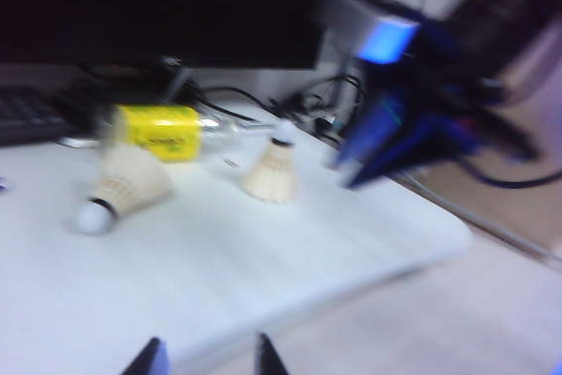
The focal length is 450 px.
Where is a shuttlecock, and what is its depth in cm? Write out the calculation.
Location: (134, 180)
Endpoints: (85, 203), (158, 160)
Size in pixels = √((158 − 85)² + (203 − 160)²) = 85 px
True size ≈ 7.2 cm
Depth = focal length × true size / size in pixels = 450 × 7.2 / 85 = 38.1 cm
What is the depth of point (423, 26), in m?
0.292
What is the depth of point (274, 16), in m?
0.649
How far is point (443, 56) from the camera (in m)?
0.281
